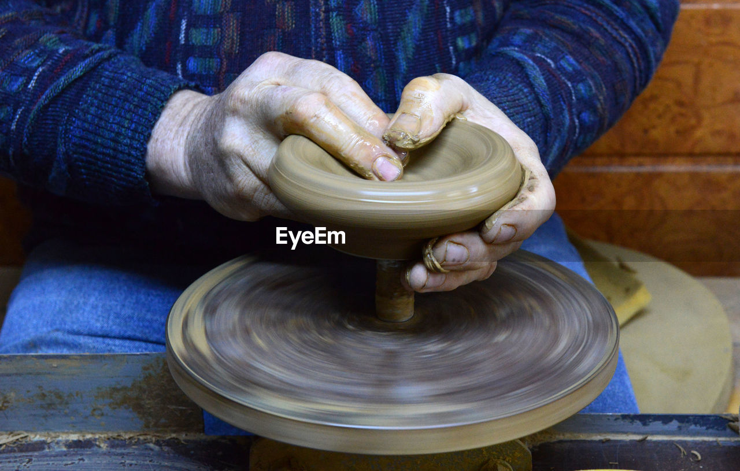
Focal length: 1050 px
**What's the z-distance of the rotating disc near (389, 369) from the camera?**
68.3 cm

**Longest side of the rotating disc near (389, 369) — how long?**
29.7 cm

**What is the longest measurement of the clay pot near (404, 201)?**
15.3 cm

